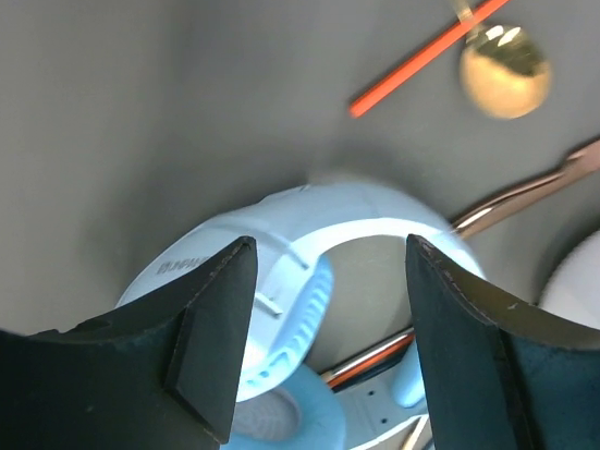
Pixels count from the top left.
How far apart sideways are the gripper tips and the gold spoon, and in what direction?
a. right by 9 centimetres b. left by 9 centimetres
a
What is the separation between the fingertips and the orange chopstick at column 457, row 31?
a. 24 centimetres b. 42 centimetres c. 14 centimetres d. 74 centimetres
c
Does the TCP fall short of the gold spoon after 4.2 centimetres along its heading?
a. Yes b. No
a
